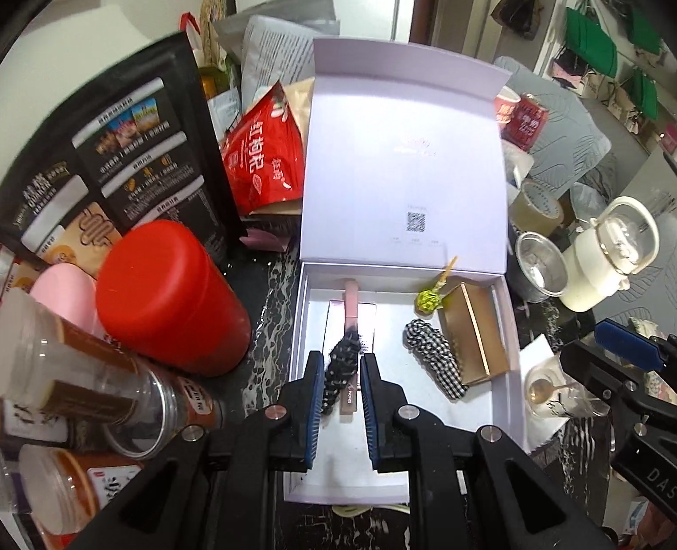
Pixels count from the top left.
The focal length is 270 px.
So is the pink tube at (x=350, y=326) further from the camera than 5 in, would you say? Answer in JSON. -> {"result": true}
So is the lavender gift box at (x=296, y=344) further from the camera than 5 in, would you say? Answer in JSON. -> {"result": true}
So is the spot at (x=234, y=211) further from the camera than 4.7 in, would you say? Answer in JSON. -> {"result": true}
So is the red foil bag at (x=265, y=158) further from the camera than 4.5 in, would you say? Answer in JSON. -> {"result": true}
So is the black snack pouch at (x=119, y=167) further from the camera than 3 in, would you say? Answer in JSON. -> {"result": true}
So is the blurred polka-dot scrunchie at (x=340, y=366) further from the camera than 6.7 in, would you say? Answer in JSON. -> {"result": true}
